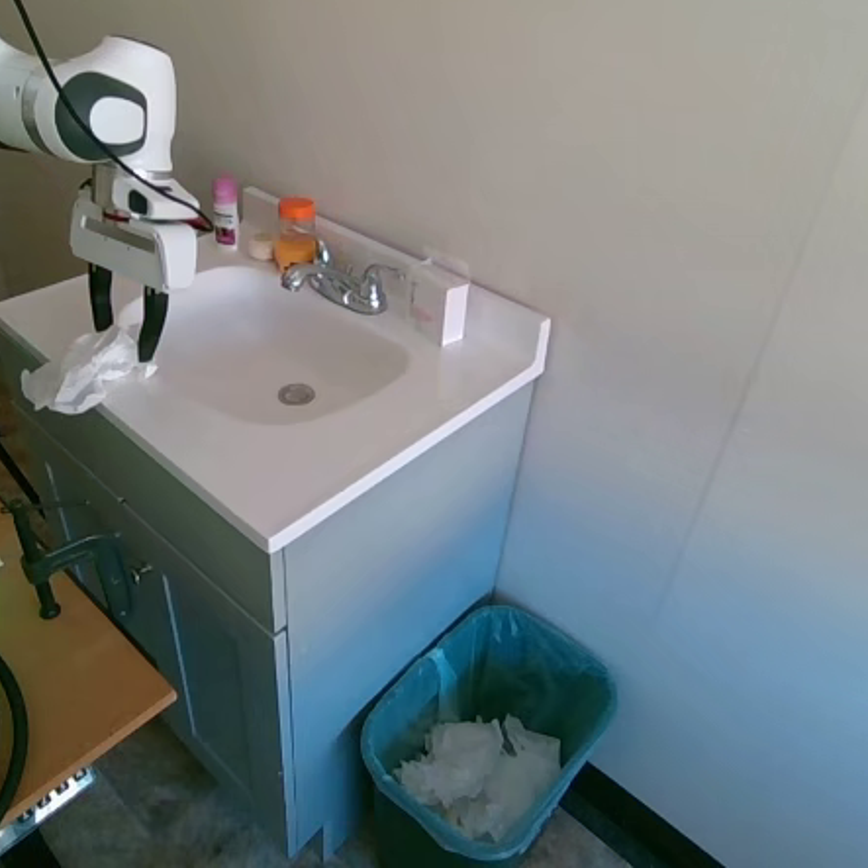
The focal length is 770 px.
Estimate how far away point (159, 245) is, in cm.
83.8
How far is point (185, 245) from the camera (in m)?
0.85
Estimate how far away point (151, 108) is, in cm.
82.5
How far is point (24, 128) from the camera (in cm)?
76.2
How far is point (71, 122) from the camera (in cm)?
73.9
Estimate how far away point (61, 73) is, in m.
0.74
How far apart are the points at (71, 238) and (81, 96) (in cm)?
25.0
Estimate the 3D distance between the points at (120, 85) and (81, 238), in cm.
23.0
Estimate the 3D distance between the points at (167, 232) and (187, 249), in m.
0.03
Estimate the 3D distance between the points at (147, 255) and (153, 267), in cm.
1.6
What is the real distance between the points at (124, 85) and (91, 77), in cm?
3.9
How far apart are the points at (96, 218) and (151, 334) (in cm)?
15.2
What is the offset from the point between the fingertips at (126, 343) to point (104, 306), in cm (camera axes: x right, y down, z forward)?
-2.9, -4.7, 0.6
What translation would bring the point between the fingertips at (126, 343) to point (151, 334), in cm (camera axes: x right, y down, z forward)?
4.3, -0.9, -3.9
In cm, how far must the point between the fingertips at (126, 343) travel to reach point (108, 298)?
6.2
